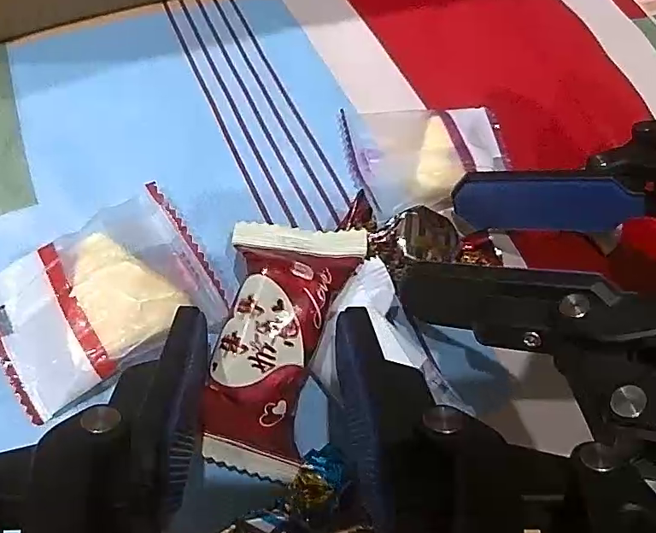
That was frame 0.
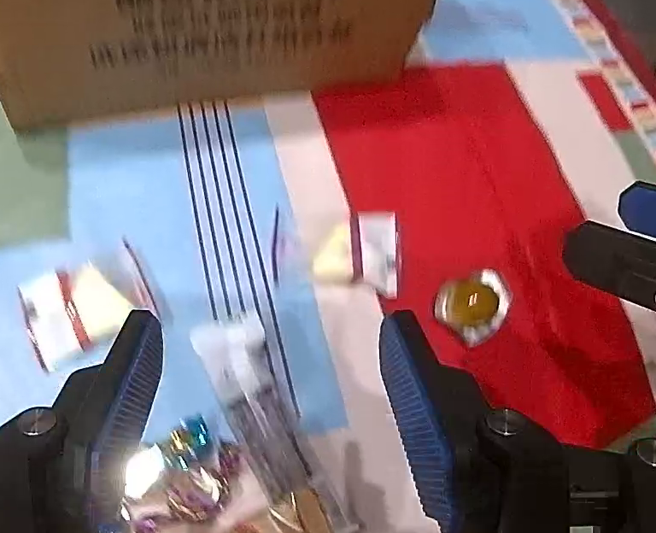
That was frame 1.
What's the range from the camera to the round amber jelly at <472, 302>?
0.255 metres or so.

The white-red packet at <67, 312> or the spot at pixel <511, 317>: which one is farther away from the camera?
My answer is the spot at pixel <511, 317>.

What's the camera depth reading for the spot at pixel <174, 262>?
Roughly 0.241 metres from the viewpoint.

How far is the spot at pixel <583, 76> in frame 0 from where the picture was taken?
About 0.239 metres from the camera.

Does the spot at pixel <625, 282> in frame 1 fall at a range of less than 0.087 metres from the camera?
no

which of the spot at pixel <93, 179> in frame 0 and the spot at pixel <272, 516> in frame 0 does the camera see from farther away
I'd go with the spot at pixel <93, 179> in frame 0.

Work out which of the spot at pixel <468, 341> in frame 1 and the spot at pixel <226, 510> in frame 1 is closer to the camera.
That's the spot at pixel <226, 510> in frame 1.

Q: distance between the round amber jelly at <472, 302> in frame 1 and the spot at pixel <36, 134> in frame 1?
My estimate is 0.246 metres.

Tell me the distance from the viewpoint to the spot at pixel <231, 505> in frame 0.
Around 0.122 metres.

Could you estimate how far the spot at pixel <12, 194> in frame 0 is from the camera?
It's about 0.132 metres away.

